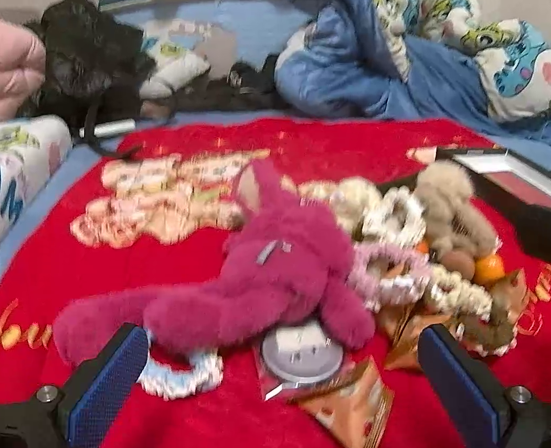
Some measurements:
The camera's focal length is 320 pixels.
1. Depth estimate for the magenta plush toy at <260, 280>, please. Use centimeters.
19 centimeters.
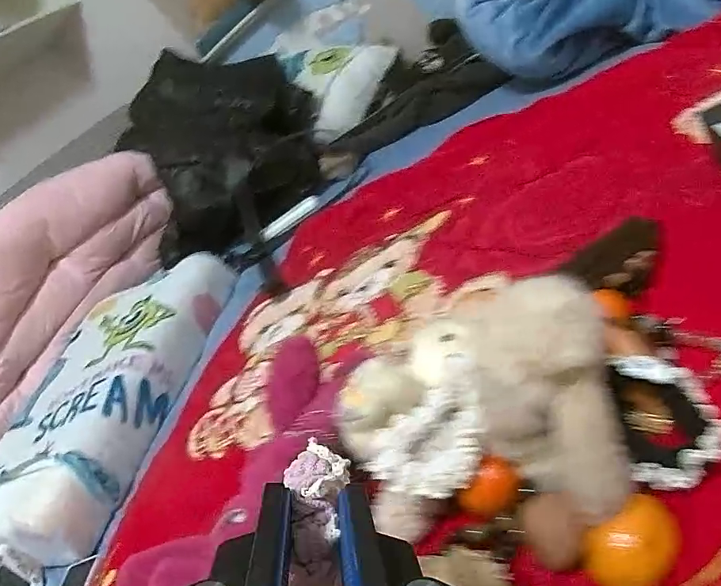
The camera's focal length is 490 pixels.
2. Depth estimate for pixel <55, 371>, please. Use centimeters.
77 centimeters.
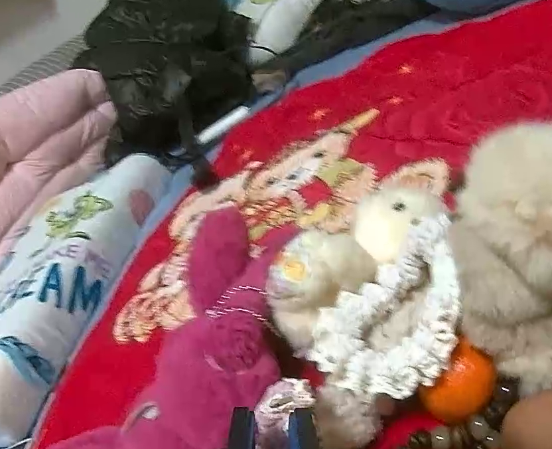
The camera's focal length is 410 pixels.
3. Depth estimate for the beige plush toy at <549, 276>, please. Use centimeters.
10 centimeters.
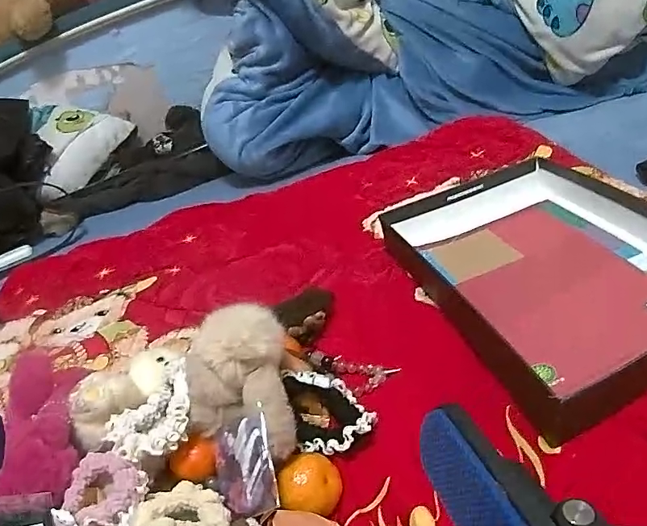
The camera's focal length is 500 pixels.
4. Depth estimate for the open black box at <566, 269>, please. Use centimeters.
39 centimeters.
